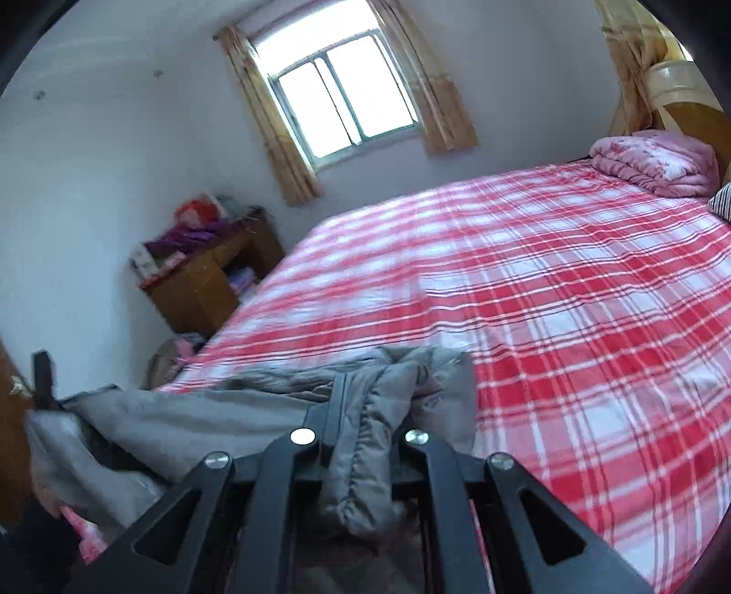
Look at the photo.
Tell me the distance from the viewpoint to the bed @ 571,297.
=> That's 0.332 m.
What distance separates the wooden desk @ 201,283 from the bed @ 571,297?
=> approx 1.854 m
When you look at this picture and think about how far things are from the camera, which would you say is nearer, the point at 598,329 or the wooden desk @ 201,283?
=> The point at 598,329 is the nearer one.
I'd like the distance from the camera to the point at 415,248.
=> 0.692 m.
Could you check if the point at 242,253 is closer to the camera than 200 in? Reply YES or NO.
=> YES.
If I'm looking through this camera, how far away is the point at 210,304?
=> 1.674 m.
